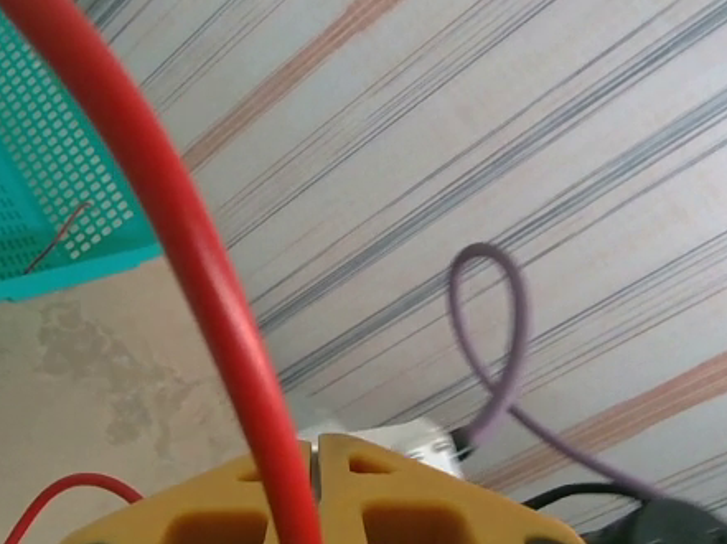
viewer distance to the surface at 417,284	30 in
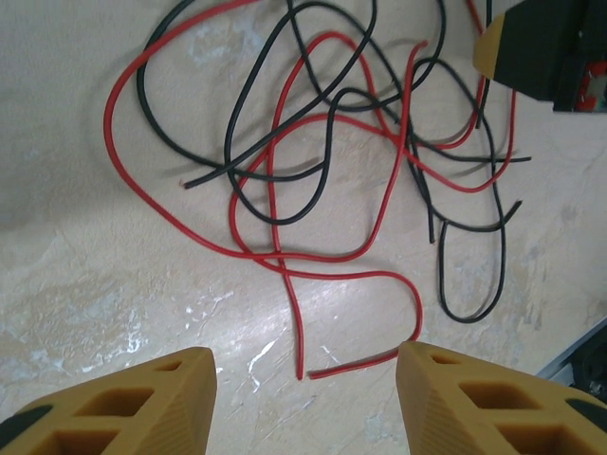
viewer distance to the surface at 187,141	7 in
